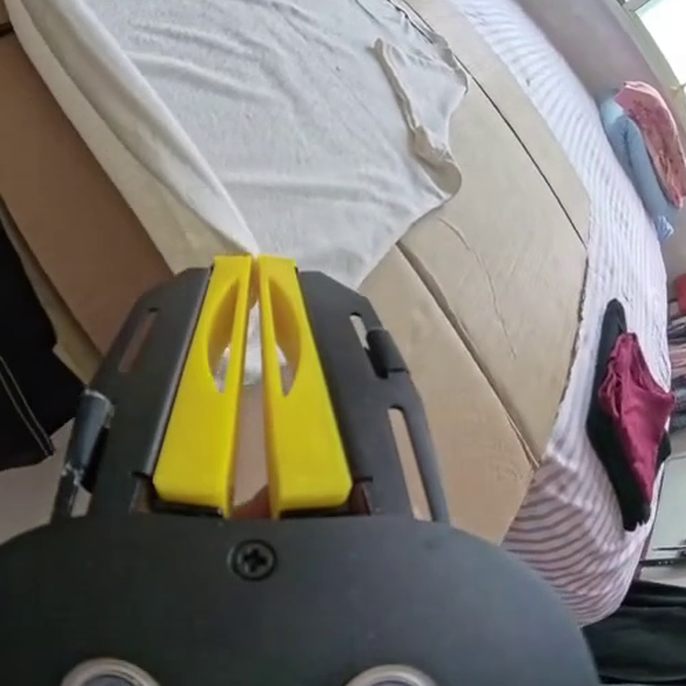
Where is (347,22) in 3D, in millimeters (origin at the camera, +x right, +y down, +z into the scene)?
(40, -591, 573)

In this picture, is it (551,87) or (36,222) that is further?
(551,87)

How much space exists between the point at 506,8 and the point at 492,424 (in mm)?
2329

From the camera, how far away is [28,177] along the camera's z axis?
0.818 ft

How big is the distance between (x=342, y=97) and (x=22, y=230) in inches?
18.67

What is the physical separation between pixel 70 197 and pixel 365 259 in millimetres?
330

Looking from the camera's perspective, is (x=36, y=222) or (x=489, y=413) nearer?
(x=36, y=222)

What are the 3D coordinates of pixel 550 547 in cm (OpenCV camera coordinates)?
(52.6, 51.3, 85.4)

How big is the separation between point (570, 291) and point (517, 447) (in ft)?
1.52

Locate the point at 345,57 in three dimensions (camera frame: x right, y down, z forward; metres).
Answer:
(0.025, -0.469, 0.537)

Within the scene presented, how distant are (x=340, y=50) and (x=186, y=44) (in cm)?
28.9

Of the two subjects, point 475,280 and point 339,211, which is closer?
point 339,211

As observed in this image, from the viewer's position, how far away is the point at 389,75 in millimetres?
598

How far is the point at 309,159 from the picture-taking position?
442mm

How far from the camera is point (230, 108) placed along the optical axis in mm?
386

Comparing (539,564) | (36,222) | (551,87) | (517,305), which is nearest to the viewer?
(36,222)

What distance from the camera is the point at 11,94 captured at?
23.7 centimetres

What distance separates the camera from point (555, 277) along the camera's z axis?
32.50 inches

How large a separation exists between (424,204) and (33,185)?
0.51 meters

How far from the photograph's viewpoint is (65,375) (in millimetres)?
299

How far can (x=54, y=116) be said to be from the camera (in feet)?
0.86

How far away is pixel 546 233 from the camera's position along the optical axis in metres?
0.85

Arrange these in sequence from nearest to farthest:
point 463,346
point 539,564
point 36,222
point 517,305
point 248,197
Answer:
point 36,222, point 248,197, point 463,346, point 517,305, point 539,564
